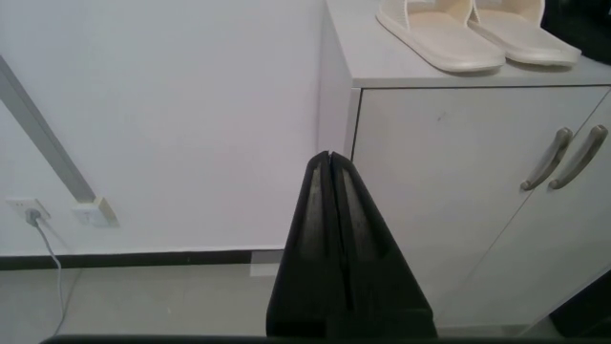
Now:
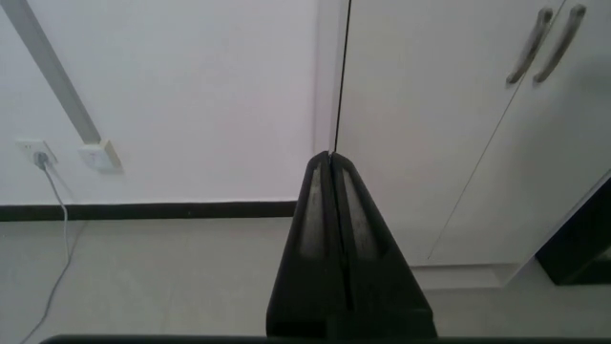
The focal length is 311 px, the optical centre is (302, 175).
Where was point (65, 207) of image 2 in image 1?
[56, 258]
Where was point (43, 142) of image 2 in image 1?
[35, 200]
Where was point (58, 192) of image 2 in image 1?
[50, 244]
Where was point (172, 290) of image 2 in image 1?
out of view
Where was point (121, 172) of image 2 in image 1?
[116, 225]
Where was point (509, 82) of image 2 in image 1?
[523, 189]
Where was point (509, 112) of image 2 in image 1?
[521, 211]
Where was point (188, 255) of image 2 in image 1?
[186, 307]
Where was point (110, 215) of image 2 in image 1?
[106, 263]
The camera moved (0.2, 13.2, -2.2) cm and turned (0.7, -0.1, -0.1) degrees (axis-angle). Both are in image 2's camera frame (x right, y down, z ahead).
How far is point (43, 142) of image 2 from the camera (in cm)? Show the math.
Same point in image 1: (35, 200)
Lens distortion: small
Corrected for the turn = (35, 200) rotated by (-0.7, 0.1, 0.1) degrees = (36, 203)
Shift in y = 203 - 142 = 61 px
Pixels from centre = 203 - 175 = 28 px
Depth = (focal length * move down - pixels from centre * move ahead) / shift = (311 * 13.2 - 28 * (-2.2)) / 61 = (4105.2 - (-61.6)) / 61 = 4166.8 / 61 = 68.3 cm
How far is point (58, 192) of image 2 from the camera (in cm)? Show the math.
Same point in image 1: (50, 244)
Lens distortion: small
Corrected for the turn = (50, 244) rotated by (-0.7, 0.1, 0.1) degrees = (50, 247)
Shift in y = 247 - 192 = 55 px
Pixels from centre = 247 - 175 = 72 px
Depth = (focal length * move down - pixels from centre * move ahead) / shift = (311 * 13.2 - 72 * (-2.2)) / 55 = (4105.2 - (-158.4)) / 55 = 4263.6 / 55 = 77.5 cm
